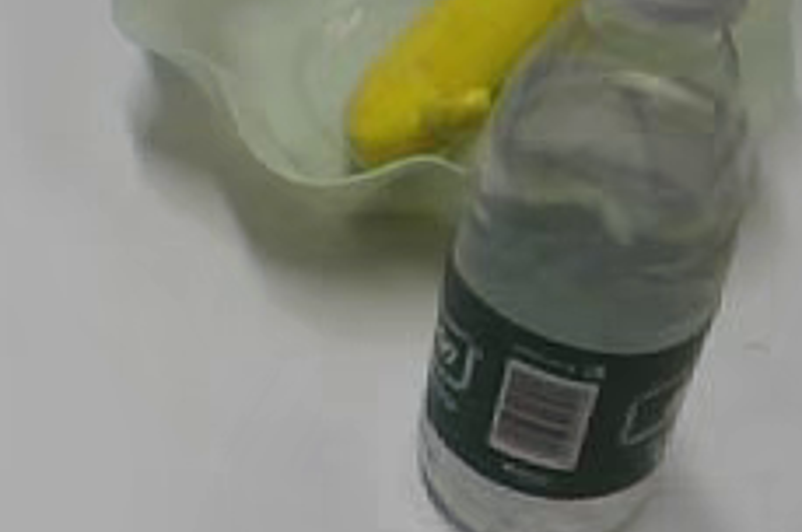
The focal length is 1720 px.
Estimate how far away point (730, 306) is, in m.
0.486
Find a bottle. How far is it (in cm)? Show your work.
Position in the image: (618, 166)
Edge pixels: (478, 172), (730, 243)
Span in pixels = √((730 - 478)² + (243 - 172)²) = 262 px
Real span ≈ 5.3 cm
Depth = focal length × real span / span in pixels = 1720 × 5.3 / 262 = 34.8 cm
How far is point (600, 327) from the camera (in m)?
0.363
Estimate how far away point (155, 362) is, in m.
0.464
